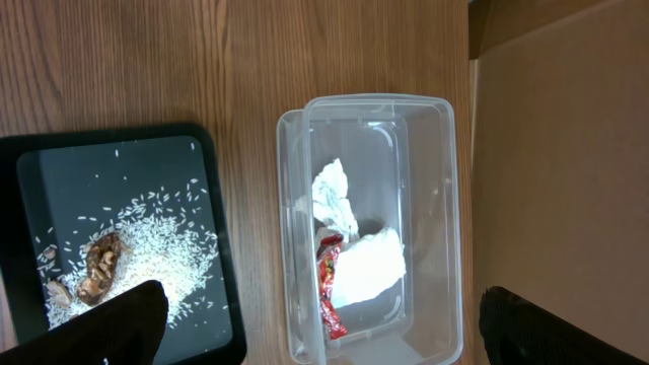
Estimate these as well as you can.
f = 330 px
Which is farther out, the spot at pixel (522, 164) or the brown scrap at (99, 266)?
Looks like the spot at pixel (522, 164).
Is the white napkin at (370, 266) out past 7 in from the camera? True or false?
True.
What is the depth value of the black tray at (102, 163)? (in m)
Somewhere near 0.332 m.
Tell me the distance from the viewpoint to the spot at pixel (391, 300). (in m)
I'd say 0.481 m.
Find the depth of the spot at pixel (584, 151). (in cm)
It's 40.4 cm away.
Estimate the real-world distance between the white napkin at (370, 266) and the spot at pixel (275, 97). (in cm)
They're about 24.3 cm apart.
